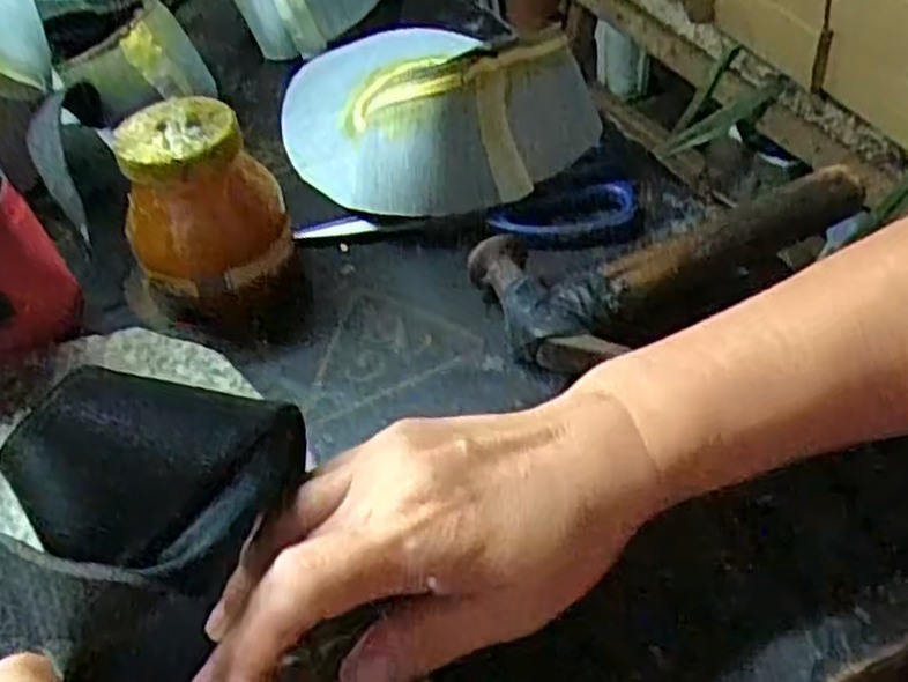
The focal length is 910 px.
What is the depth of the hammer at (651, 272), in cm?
43.1
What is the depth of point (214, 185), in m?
0.411
